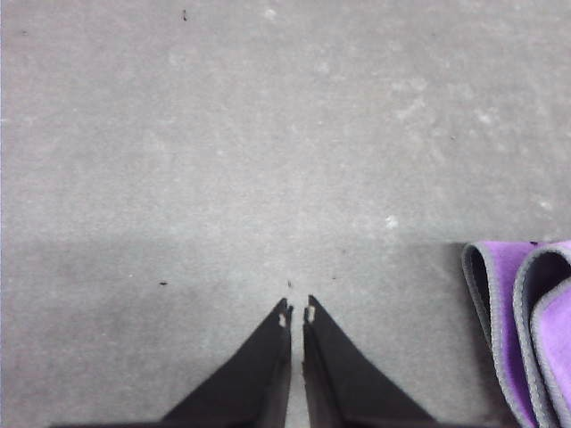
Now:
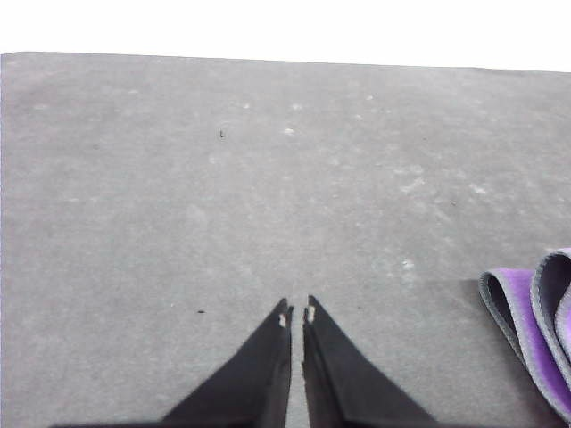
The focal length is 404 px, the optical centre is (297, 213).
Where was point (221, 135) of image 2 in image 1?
[185, 18]
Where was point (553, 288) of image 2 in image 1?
[539, 277]
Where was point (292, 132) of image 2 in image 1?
[274, 15]
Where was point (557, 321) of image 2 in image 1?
[533, 313]
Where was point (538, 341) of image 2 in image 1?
[510, 332]
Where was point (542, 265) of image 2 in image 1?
[534, 257]
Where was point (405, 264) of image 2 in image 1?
[389, 221]
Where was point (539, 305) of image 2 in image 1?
[520, 296]
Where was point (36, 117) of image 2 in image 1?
out of view
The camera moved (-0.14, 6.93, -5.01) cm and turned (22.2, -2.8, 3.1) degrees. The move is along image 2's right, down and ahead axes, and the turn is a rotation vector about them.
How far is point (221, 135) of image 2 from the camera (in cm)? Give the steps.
Same point in image 1: (185, 18)
Lens distortion: small
With the camera's turn undone = (185, 18) rotated by (-22.2, 2.8, -3.1) degrees = (210, 194)
Disparity in y = 194 - 135 = 59 px
Pixels from centre = 194 - 213 = -19 px
Depth = (focal length · move down - pixels from centre · move ahead) / disparity = (404 · 6.93 - (-19) · (-5.01)) / 59 = (2799.72 - 95.19) / 59 = 2704.53 / 59 = 45.8 cm
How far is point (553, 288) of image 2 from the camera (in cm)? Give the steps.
Same point in image 1: (539, 277)
Lens distortion: small
With the camera's turn undone = (539, 277) rotated by (-22.2, 2.8, -3.1) degrees = (615, 446)
Disparity in y = 446 - 288 = 158 px
Pixels from centre = 446 - 213 = 233 px
Depth = (focal length · move down - pixels from centre · move ahead) / disparity = (404 · 6.93 - 233 · (-5.01)) / 158 = (2799.72 - (-1167.33)) / 158 = 3967.05 / 158 = 25.1 cm
